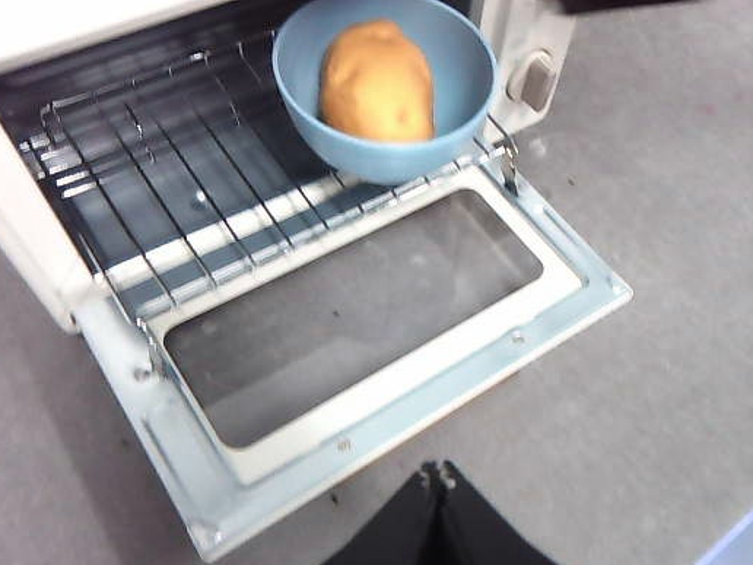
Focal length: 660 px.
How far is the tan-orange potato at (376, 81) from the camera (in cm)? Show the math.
Physical span ~ 6.1 cm
Edges: (321, 81), (432, 81)
Span in pixels = 432 - 321 = 111 px
Distance from the camera = focal length * physical span / span in pixels = 660 * 6.1 / 111 = 36.3 cm
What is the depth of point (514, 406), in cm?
41.9
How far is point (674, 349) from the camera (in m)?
0.450
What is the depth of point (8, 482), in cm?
36.6
